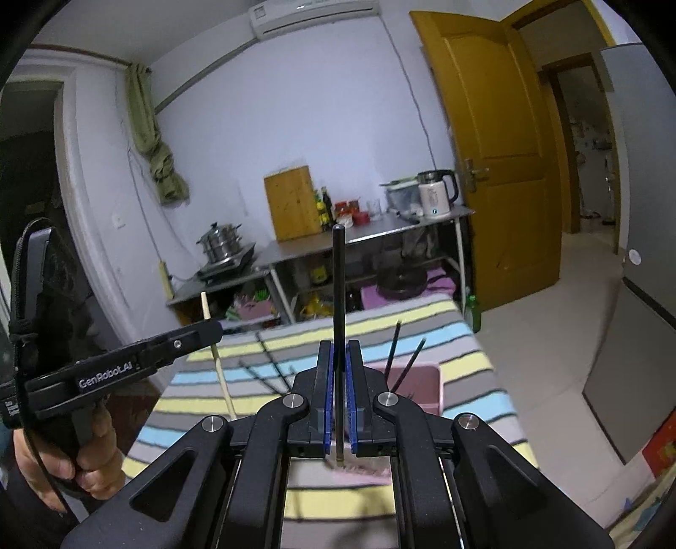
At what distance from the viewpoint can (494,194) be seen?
3.988ft

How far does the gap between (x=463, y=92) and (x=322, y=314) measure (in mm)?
1603

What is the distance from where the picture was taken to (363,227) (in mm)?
1410

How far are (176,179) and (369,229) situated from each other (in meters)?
1.366

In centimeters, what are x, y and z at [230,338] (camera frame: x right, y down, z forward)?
(-31.6, 16.7, 72.6)

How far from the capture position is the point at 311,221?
62.27 inches

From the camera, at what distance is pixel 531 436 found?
707 mm

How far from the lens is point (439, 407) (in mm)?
224

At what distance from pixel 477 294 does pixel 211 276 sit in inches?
63.31

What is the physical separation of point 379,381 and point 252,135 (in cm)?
176.7

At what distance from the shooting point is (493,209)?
1251 millimetres

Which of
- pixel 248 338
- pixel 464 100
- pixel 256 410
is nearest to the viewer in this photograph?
pixel 256 410

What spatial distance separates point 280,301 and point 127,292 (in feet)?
2.901

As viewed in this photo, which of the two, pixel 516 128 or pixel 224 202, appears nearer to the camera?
pixel 516 128

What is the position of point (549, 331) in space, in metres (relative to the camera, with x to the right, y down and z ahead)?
(1.278, 0.287, 1.144)

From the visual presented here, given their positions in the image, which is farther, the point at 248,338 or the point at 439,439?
the point at 248,338

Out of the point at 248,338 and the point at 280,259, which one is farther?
the point at 280,259

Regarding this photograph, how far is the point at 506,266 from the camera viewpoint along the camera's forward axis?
1.395 metres

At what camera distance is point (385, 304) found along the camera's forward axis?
1.388 meters

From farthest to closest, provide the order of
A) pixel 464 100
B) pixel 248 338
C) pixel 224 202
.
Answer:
pixel 224 202
pixel 464 100
pixel 248 338

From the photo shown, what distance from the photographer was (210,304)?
5.023 ft

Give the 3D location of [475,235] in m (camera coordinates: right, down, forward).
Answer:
(0.798, -0.272, 1.314)

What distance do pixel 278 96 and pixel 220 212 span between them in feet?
2.913
